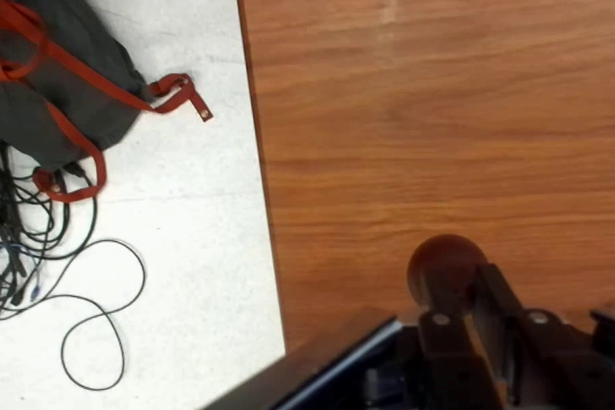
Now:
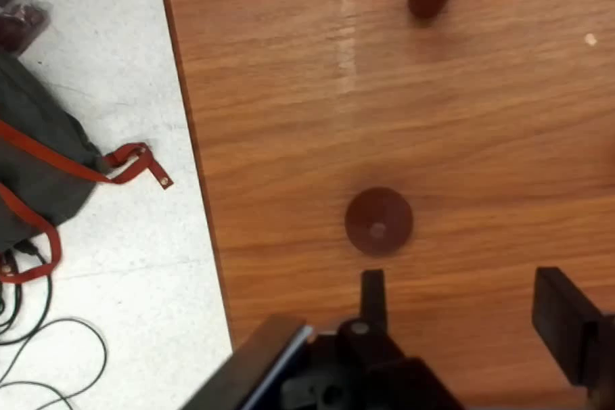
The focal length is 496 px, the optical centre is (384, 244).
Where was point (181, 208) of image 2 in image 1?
[219, 141]
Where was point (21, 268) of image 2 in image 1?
[70, 188]
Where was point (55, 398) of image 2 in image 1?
[98, 312]
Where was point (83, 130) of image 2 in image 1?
[130, 58]
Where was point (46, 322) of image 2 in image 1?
[91, 241]
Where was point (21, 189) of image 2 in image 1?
[71, 112]
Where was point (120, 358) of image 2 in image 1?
[157, 281]
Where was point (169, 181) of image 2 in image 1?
[209, 114]
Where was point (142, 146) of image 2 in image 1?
[185, 77]
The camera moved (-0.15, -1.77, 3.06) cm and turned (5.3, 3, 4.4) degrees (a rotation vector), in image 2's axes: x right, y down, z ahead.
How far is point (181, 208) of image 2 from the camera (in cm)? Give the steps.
In image 1: (219, 141)
Lens distortion: small
Without the rotation = (219, 141) rotated by (-5.3, -3, -4.4) degrees = (186, 200)
Shift in y = 200 − 208 = -8 px, too small to triangulate
Estimated depth ≈ 100.2 cm
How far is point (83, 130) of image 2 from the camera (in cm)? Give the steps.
In image 1: (130, 58)
Lens distortion: small
Without the rotation = (130, 58) rotated by (-5.3, -3, -4.4) degrees = (92, 125)
Shift in x = 92 − 83 = 9 px, too small to triangulate
Estimated depth ≈ 95.9 cm
